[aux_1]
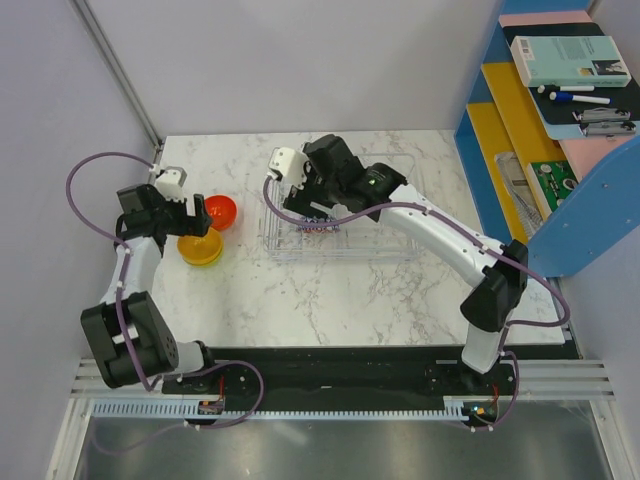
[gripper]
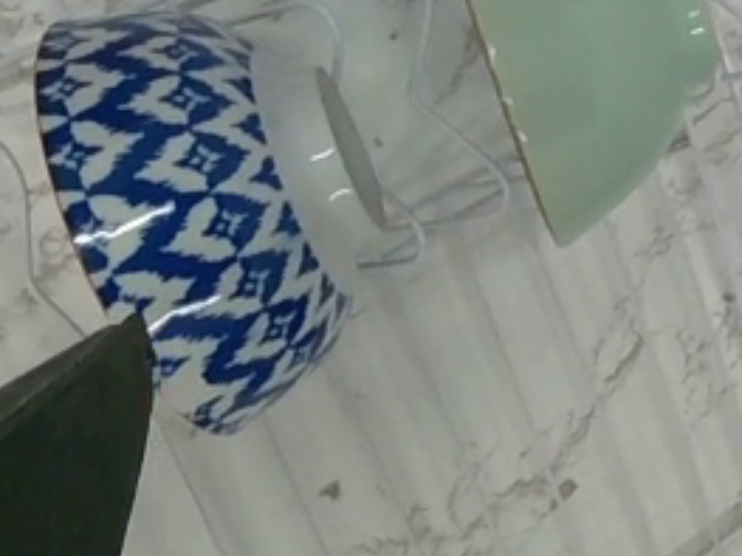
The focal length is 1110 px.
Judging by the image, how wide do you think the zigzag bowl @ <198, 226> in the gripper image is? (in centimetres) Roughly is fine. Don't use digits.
five centimetres
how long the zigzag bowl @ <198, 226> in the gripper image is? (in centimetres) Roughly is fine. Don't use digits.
ten centimetres
